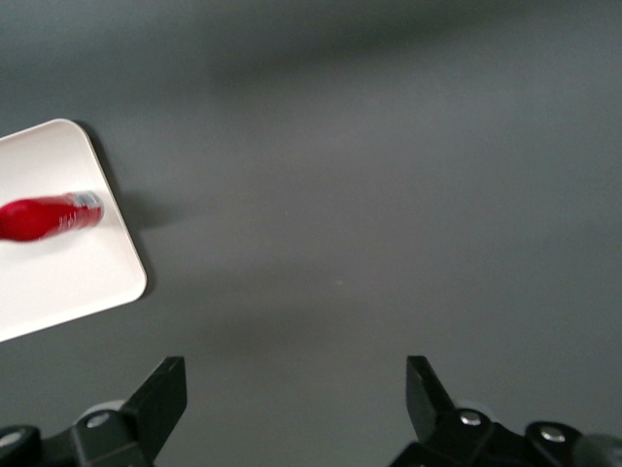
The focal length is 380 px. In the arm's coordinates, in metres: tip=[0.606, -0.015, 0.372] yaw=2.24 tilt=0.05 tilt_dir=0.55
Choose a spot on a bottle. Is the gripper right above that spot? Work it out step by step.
Bottle: pixel (29, 219)
Spot straight below the gripper: (311, 224)
Gap right in the picture: about -0.303 m
Gap up in the picture: about 0.031 m
Picture right, in the arm's axes = (cos(yaw), sin(yaw)) = (cos(2.24), sin(2.24)) = (-0.620, 0.784)
Picture up, in the arm's axes = (-sin(yaw), cos(yaw)) = (-0.784, -0.620)
Move = gap right * picture right + gap up * picture up = -0.303 * (-0.620, 0.784) + 0.031 * (-0.784, -0.620) = (0.164, -0.257) m
Target = tip + move = (0.606, -0.015) + (0.164, -0.257) = (0.770, -0.272) m
Length of the move = sqrt(0.164^2 + (-0.257)^2) = 0.305 m
Lined up (within 0.02 m)? 0.305 >= 0.02, so no
